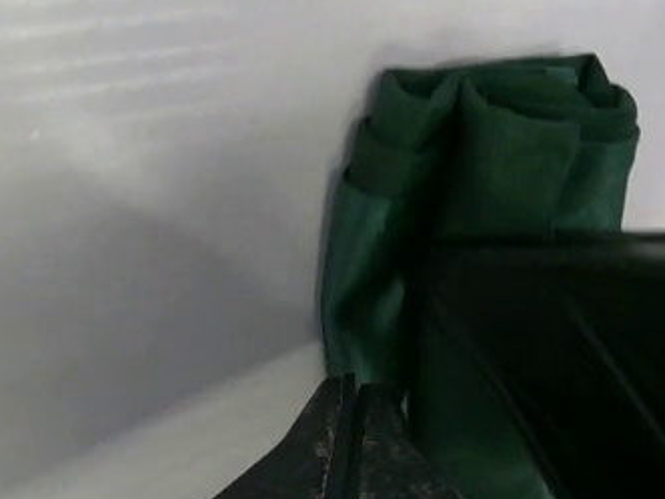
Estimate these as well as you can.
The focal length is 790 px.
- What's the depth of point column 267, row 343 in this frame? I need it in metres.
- 0.160m
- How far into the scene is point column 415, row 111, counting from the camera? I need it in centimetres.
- 14.4cm
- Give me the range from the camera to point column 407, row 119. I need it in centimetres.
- 14.4cm
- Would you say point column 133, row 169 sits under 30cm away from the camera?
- yes
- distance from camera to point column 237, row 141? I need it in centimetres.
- 14.1cm
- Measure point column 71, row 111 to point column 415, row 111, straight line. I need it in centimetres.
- 5.8cm
